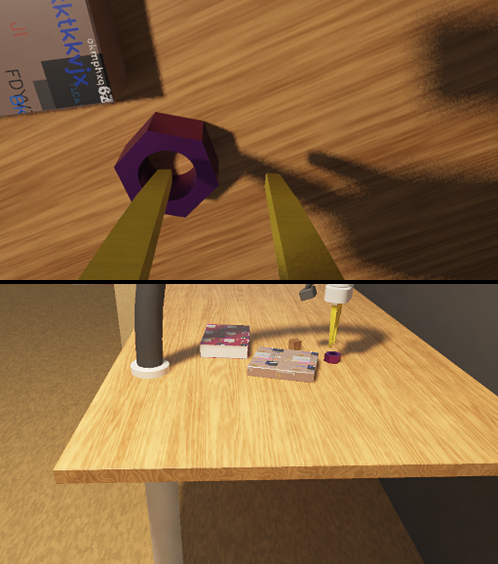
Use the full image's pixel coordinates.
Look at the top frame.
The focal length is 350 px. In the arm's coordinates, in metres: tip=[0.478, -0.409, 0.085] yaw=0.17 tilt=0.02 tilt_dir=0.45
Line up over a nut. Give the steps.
Nut: pixel (175, 139)
Where the gripper would land: (218, 136)
Offset right in the image ≈ -0.017 m
Offset up in the image ≈ 0.008 m
Image right, in the arm's axes = (cos(yaw), sin(yaw)) = (cos(0.17), sin(0.17)) = (0.986, 0.169)
Image up, in the arm's axes = (-sin(yaw), cos(yaw)) = (-0.169, 0.986)
Move = offset right · image right + offset up · image up = -0.017 · (0.986, 0.169) + 0.008 · (-0.169, 0.986) = (-0.018, 0.005) m
Goal = tip + move = (0.478, -0.409) + (-0.018, 0.005) = (0.460, -0.404) m
Distance to move = √((-0.018)² + 0.005²) = 0.019 m
Lined up already (within 0.02 m)? 0.019 < 0.02, so yes
